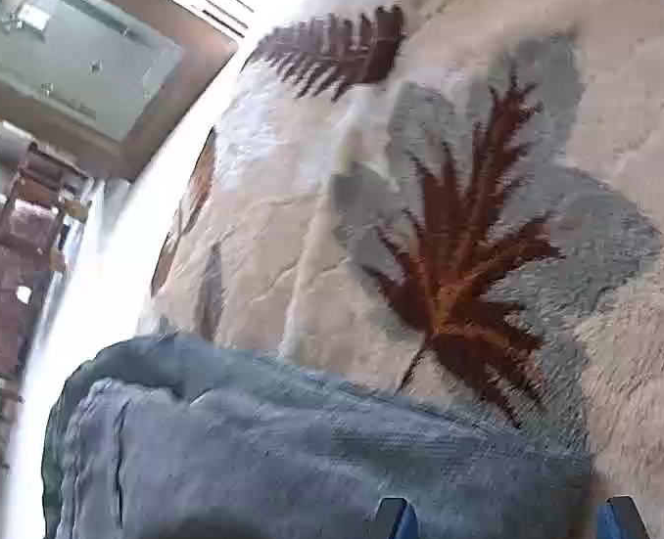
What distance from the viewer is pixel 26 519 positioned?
7.462 ft

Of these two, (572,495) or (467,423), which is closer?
(572,495)

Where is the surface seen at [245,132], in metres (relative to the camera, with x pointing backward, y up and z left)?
(-0.375, 0.087, 0.058)

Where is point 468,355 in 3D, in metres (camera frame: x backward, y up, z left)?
(-0.176, -0.026, -0.041)

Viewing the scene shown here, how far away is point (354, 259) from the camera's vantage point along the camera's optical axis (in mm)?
236

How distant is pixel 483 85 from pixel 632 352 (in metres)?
0.125

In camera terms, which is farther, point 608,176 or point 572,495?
point 608,176

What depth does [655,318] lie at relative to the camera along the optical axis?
134mm

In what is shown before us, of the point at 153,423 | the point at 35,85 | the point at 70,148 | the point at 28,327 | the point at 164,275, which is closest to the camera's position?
the point at 153,423

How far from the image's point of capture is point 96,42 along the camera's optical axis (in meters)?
1.972

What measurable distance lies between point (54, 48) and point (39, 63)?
3.51 inches

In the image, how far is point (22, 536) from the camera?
7.524ft

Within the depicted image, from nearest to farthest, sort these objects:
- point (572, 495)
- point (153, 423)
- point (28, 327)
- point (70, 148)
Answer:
point (572, 495)
point (153, 423)
point (70, 148)
point (28, 327)

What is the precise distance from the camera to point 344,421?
161mm

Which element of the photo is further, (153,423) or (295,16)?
(295,16)

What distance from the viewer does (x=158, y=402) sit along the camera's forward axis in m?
0.206

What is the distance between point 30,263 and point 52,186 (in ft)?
1.450

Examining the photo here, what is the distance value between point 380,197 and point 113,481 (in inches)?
5.96

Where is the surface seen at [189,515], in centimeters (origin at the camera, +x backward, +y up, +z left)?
(-16.0, -6.7, 4.4)

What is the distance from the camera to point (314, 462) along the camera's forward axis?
0.500 feet

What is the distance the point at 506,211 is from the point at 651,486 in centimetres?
9.8

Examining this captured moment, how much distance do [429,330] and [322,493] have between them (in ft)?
0.228

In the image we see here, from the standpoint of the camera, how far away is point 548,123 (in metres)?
0.186
